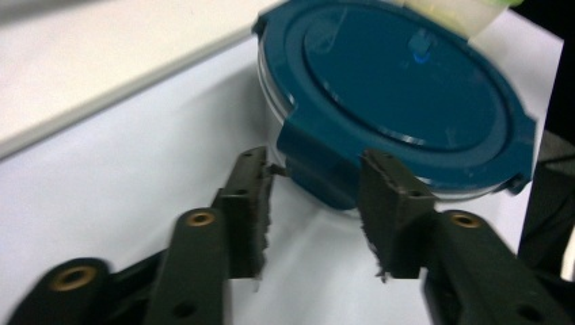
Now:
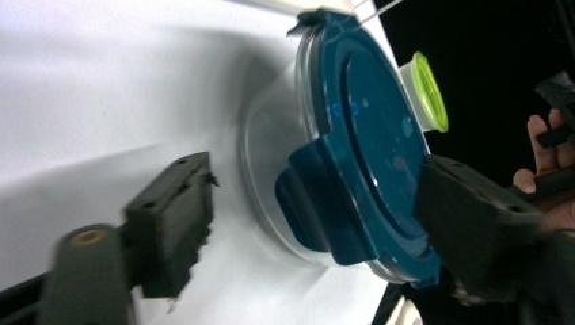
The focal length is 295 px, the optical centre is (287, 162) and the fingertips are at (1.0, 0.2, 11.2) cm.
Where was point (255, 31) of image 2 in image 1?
[249, 60]
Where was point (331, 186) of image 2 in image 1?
[315, 152]
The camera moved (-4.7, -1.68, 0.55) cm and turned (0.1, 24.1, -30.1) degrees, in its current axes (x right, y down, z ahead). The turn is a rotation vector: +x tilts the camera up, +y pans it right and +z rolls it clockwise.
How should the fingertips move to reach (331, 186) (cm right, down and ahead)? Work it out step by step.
Match in image 1: (315, 152)
Lens distortion: small
With the camera's turn undone = (315, 152) rotated by (-0.1, -24.1, 30.1) degrees = (195, 135)
Shift in x = 195 − 331 = -136 px
Pixels from centre = 195 − 287 = -92 px
Depth = (focal length × move right − pixels from centre × move ahead) / shift = (295 × (-4.7) − (-92) × 0.55) / (-136) = (-1386.5 − (-50.6)) / (-136) = -1335.9 / (-136) = 9.8 cm
Right of the camera = (x − centre x) × depth / focal length = (331 − 287) × 9.8 / 295 = 1.5 cm
Down from the camera = (y − centre y) × depth / focal length = (186 − 162) × 9.8 / 295 = 0.8 cm
Offset = (right, down, depth) − fingertips = (1.5, 0.8, 9.8) − (1.0, 0.2, 11.2) = (0.5, 0.6, -1.4) cm
If I closed now, would that point be between the fingertips? yes
